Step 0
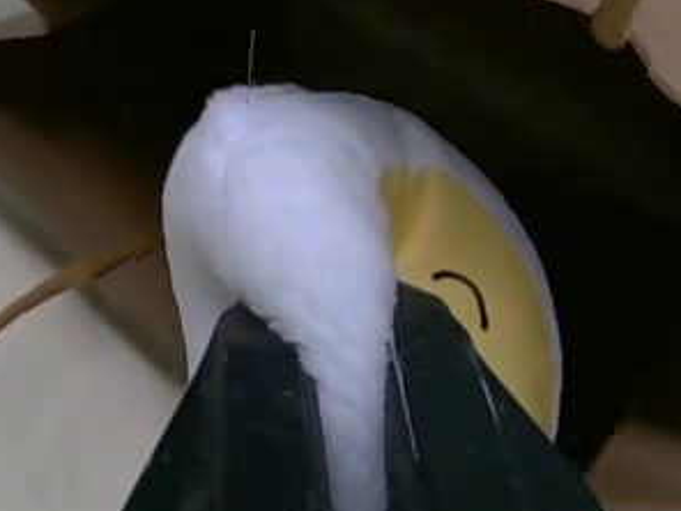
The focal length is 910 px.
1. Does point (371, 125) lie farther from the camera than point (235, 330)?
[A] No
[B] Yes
[B]
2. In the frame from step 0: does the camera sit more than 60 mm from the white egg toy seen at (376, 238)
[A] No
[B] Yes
[B]
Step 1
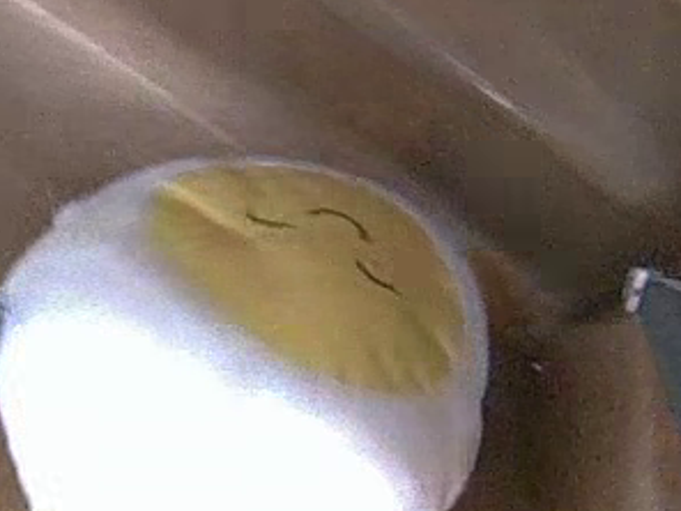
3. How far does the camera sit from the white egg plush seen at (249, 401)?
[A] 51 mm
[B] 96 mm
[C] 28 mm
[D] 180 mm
[B]
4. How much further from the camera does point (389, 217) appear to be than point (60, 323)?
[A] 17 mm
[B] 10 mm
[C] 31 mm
[C]
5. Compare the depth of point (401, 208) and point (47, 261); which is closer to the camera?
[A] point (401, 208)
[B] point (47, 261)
[B]
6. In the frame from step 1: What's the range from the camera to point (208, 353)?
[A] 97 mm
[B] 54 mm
[A]
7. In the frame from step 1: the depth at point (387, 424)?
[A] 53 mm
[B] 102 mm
[B]
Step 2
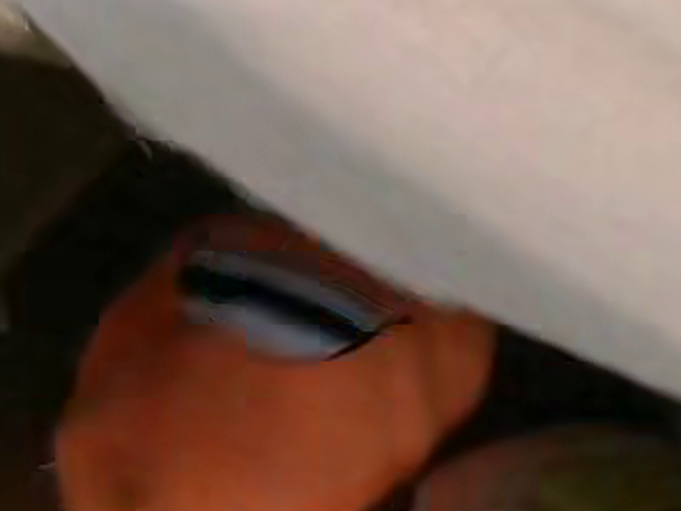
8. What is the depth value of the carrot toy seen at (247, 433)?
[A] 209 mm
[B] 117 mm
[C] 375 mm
[B]
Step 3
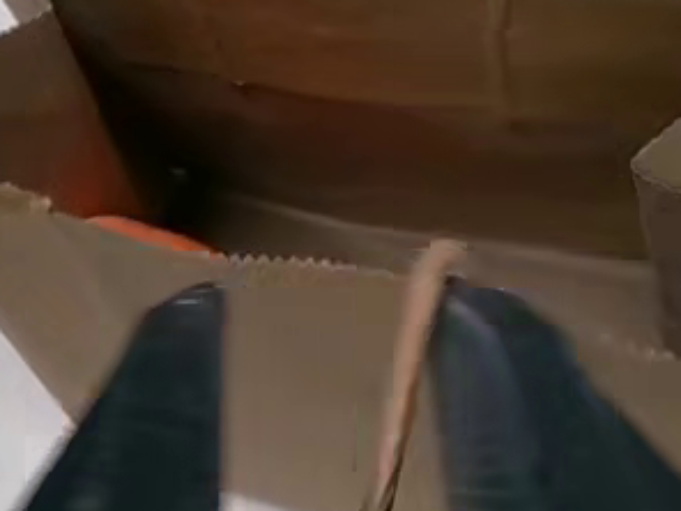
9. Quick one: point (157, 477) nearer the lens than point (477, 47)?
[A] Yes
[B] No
[A]
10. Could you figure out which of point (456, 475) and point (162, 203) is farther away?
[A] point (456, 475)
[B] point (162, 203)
[B]
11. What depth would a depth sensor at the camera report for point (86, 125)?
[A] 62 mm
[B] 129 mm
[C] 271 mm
[C]
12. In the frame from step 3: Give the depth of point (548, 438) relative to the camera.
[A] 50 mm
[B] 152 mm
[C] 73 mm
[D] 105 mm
[C]
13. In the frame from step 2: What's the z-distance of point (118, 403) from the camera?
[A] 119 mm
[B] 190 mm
[A]
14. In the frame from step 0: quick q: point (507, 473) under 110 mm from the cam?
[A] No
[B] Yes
[B]
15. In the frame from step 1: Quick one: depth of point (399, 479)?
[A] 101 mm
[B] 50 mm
[A]
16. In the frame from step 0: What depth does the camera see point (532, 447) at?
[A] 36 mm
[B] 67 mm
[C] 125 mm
[B]
